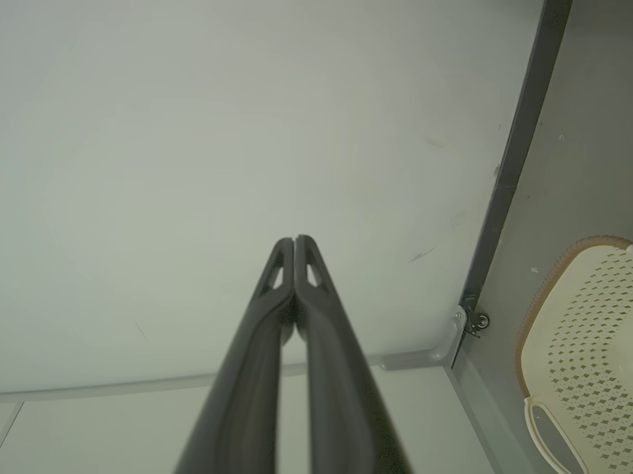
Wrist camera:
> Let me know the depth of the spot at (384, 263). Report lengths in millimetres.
723 mm.
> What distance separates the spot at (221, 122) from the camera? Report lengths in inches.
19.3 in.
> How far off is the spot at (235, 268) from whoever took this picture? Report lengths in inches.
26.1 in.
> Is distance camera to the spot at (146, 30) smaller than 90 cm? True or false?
True.
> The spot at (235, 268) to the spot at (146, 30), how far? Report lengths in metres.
0.432 m.
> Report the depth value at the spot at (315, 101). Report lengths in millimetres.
499 mm.
